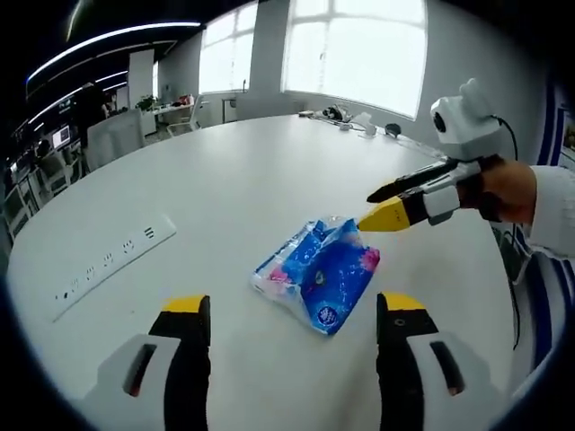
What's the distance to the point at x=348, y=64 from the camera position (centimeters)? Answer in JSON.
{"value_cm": 160}
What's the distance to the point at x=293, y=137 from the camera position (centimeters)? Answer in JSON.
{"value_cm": 67}
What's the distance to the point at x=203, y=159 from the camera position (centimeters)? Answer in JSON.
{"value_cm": 45}
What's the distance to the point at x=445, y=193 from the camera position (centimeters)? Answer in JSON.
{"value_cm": 11}
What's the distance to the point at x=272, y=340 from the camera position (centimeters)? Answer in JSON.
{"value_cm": 14}
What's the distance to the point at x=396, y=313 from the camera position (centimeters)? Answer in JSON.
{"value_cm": 8}
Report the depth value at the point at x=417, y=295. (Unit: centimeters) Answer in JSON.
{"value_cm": 18}
